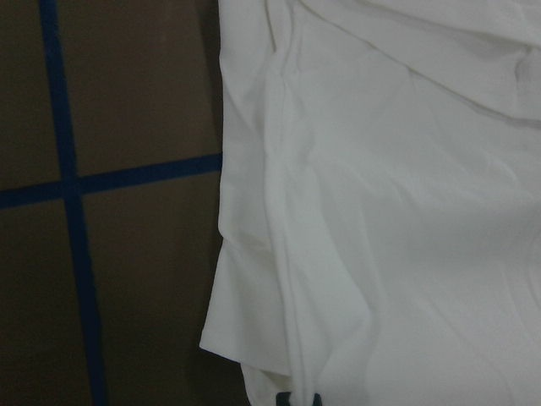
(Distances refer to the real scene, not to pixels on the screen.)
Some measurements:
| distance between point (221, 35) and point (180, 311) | 15.6 cm |
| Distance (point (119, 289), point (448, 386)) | 18.3 cm |
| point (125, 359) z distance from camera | 20.0 cm |
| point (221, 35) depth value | 22.7 cm |
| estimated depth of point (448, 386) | 21.1 cm |
